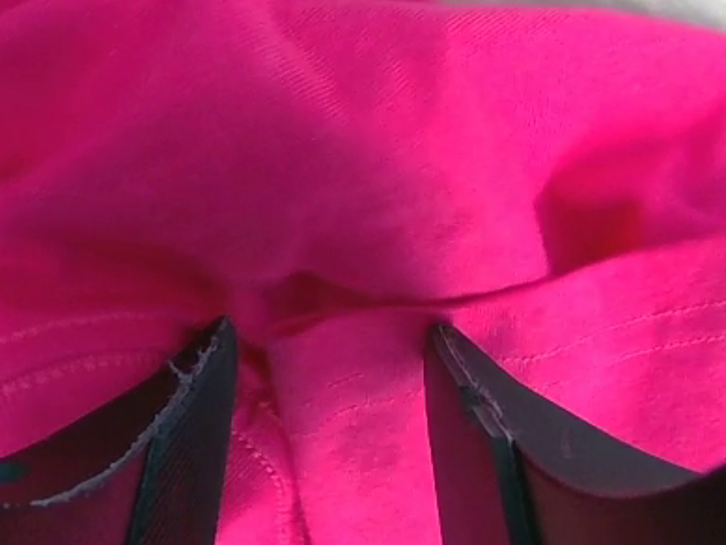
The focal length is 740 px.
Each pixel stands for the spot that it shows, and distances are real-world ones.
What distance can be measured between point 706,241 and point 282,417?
0.101 metres

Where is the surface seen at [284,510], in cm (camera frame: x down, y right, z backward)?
(5.0, -1.7, -15.6)

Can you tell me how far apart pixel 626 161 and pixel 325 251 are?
84 millimetres

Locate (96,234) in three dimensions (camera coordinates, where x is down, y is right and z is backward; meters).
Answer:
(-0.006, -0.040, -0.108)

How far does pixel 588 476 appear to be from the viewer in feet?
0.241

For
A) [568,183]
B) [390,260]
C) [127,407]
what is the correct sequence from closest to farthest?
[127,407] → [390,260] → [568,183]

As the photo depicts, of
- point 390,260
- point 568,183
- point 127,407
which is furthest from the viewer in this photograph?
point 568,183

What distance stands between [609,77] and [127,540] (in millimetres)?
128

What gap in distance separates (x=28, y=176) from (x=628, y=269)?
0.123m

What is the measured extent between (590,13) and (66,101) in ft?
0.317

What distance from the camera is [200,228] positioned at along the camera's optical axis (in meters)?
0.111

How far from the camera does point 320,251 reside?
12.7cm

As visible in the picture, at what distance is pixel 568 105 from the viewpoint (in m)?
0.149

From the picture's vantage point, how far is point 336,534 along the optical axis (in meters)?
0.159

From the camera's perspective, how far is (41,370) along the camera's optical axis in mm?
109

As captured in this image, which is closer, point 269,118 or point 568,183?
point 269,118

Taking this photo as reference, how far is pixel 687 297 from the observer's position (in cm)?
16.4

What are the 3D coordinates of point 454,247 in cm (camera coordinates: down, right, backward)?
(-0.5, 1.6, -13.0)

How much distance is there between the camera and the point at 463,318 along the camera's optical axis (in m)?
0.148

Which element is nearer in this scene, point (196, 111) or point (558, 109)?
point (196, 111)

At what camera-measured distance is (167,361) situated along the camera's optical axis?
12.0 centimetres

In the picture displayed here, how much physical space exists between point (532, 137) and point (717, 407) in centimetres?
7.4

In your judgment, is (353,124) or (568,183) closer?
(353,124)
